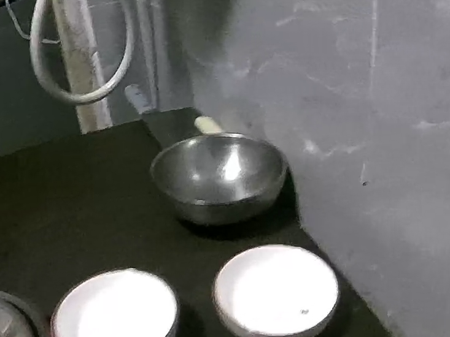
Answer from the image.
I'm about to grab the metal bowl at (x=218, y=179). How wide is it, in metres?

0.118 m

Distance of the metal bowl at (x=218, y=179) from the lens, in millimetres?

440 mm

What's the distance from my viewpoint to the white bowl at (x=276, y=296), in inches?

13.1 in

